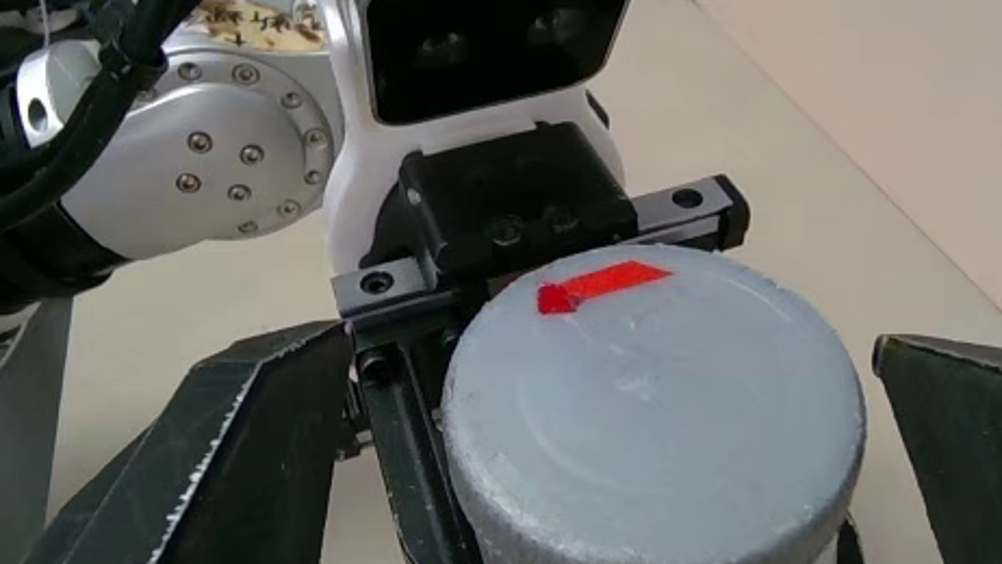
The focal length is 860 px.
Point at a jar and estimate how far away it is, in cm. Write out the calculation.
Position in the image: (651, 489)
Opposite edges: (454, 486), (846, 510)
Apparent size = √((846 - 454)² + (510 - 486)²) = 393 px
True size ≈ 4.1 cm
Distance from the camera = focal length × true size / apparent size = 860 × 4.1 / 393 = 9.0 cm
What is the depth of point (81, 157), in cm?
15.0
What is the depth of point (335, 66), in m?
0.143
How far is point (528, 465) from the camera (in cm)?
9.0
